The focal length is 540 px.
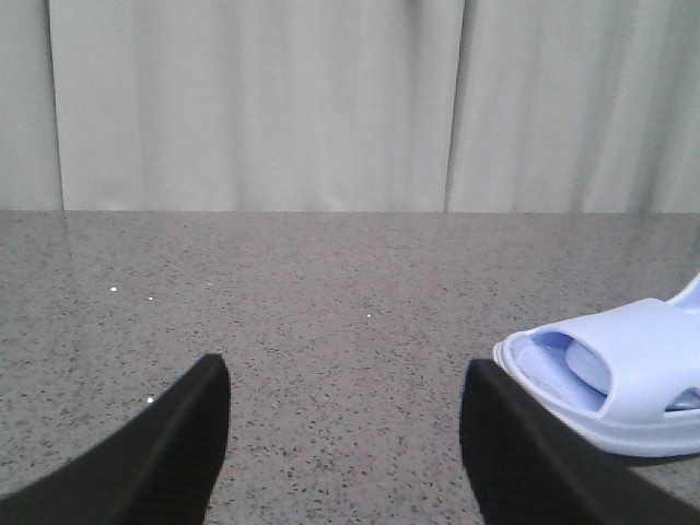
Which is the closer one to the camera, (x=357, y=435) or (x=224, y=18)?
(x=357, y=435)

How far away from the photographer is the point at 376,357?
14.35 inches

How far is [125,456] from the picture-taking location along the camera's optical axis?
0.073m

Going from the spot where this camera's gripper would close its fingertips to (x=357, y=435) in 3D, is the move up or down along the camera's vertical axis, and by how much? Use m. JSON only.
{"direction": "down", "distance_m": 0.073}

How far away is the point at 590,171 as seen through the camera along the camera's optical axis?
0.707 meters

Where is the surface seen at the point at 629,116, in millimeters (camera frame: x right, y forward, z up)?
(344, 672, 154)

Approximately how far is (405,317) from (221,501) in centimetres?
20.5

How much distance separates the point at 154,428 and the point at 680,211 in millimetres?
825

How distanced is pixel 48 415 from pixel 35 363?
55 mm

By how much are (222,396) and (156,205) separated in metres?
0.548

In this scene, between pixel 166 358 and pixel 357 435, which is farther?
pixel 166 358

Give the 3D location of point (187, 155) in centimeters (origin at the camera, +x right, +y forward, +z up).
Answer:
(-18.0, 59.6, 9.4)

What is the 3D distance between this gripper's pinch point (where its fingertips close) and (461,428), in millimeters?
24

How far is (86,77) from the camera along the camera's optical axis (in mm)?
540

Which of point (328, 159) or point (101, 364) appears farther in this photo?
point (328, 159)

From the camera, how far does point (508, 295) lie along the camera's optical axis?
0.464 meters

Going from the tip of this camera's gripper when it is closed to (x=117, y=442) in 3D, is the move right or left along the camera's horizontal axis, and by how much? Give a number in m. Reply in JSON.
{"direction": "left", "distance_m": 0.032}

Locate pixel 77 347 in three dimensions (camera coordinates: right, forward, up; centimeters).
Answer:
(-17.9, 35.6, -7.0)

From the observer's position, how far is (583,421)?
0.898 ft

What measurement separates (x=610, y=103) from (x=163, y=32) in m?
0.525

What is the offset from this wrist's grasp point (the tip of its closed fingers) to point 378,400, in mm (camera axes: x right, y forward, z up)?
(17, 206, -62)

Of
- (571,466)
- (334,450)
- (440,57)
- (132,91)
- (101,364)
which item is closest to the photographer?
(571,466)

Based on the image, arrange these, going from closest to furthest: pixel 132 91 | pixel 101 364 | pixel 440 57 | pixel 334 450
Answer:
1. pixel 334 450
2. pixel 101 364
3. pixel 132 91
4. pixel 440 57

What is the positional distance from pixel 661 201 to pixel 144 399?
711 mm

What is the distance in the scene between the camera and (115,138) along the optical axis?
56.9 centimetres

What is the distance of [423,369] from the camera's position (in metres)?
0.356

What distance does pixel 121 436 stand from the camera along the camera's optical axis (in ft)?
0.256
